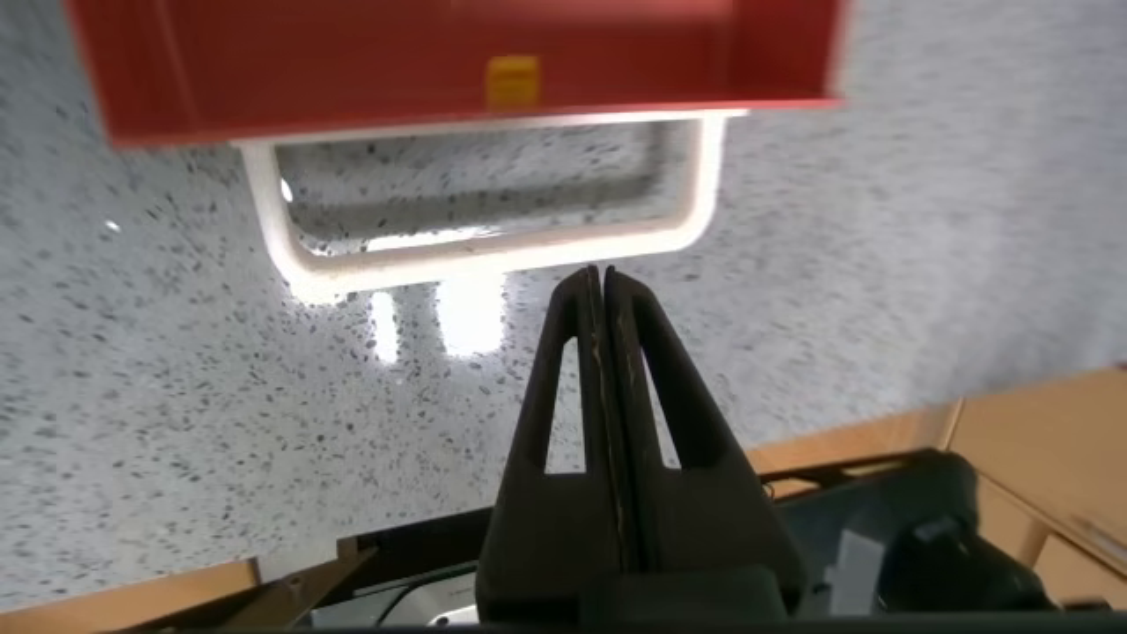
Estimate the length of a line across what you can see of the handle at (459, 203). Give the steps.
Actual size ≈ 15.0 cm
Opposite edges: (260, 220), (716, 183)
Size in pixels = √((716 - 260)² + (220 - 183)²) = 457 px
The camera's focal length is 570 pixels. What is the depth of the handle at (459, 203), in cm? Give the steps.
Distance from the camera = focal length × actual size / size in pixels = 570 × 15.0 / 457 = 18.7 cm
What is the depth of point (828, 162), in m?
0.258
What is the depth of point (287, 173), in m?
0.190
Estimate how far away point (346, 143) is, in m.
0.192
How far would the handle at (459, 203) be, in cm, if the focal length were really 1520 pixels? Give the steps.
Distance from the camera = focal length × actual size / size in pixels = 1520 × 15.0 / 457 = 49.9 cm
